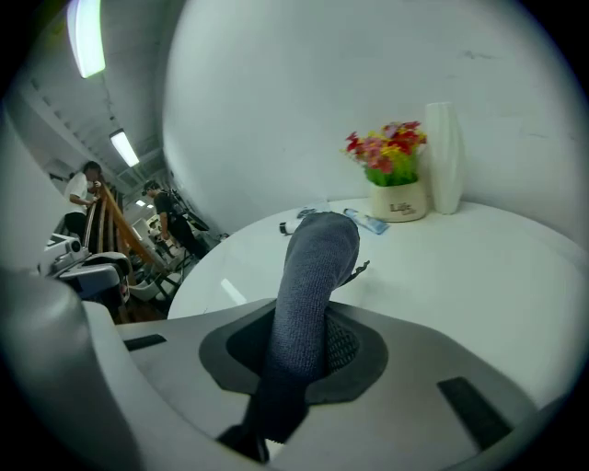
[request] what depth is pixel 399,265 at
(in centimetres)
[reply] 18.6cm or so.
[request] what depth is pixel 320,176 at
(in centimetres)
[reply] 44.0cm or so.
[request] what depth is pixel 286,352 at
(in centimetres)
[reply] 6.6cm or so.
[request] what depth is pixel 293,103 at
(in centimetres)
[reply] 32.5cm or so.
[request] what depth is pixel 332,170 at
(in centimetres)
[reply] 40.3cm or so.
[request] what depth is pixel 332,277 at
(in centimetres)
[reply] 9.1cm or so.
